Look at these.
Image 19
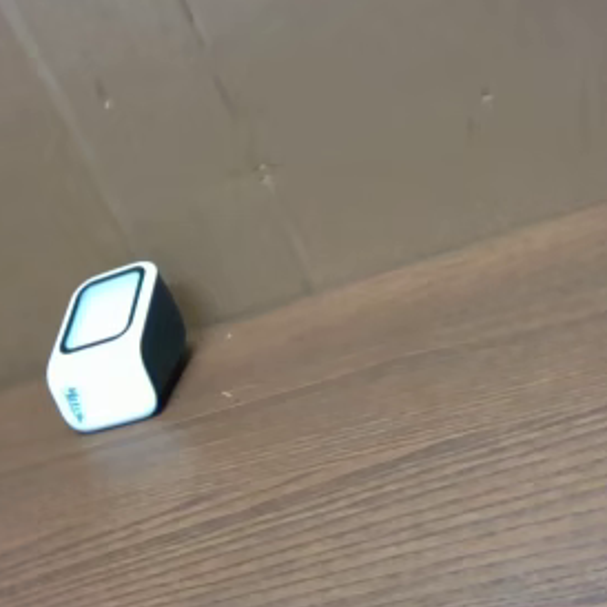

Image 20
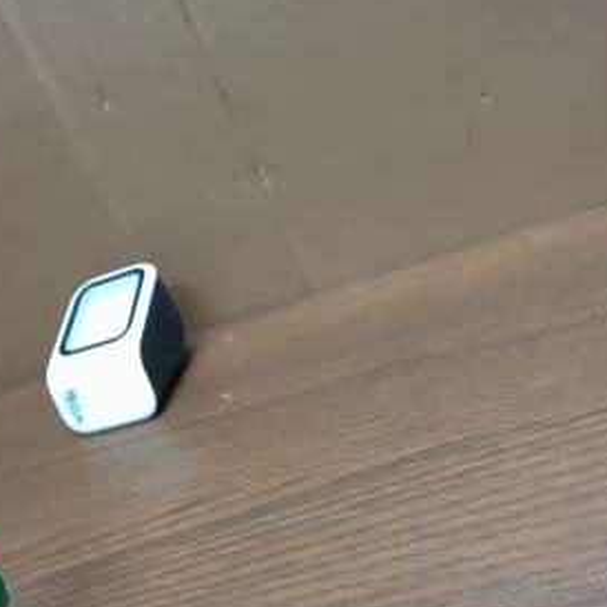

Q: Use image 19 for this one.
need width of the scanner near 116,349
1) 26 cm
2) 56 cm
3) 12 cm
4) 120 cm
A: 3
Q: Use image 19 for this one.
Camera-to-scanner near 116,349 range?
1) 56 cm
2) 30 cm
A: 1
